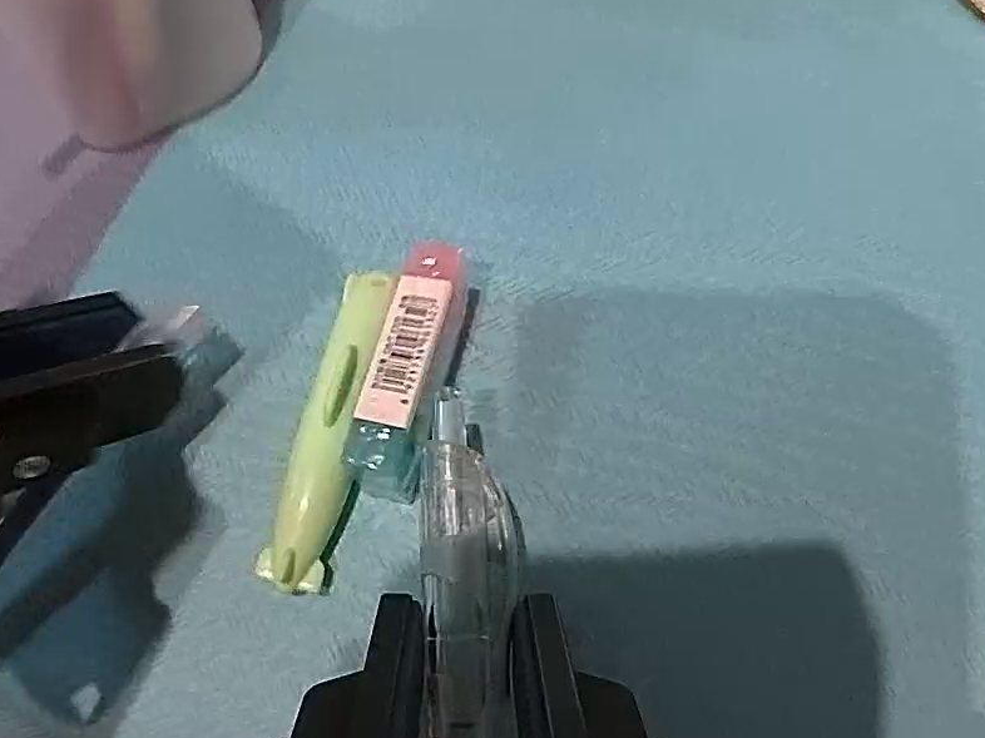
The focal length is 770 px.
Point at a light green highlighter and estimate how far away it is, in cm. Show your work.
Location: (313, 481)
Opposite edges: (285, 590), (381, 272)
Size in the image = √((381 − 285)² + (590 − 272)²) = 332 px
True size ≈ 6.7 cm
Distance = focal length × true size / size in the image = 770 × 6.7 / 332 = 15.5 cm
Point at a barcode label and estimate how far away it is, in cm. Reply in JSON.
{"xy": [404, 351], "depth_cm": 14.2}
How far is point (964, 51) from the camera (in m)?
0.179
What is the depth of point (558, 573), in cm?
14.2
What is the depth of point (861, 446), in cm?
14.3
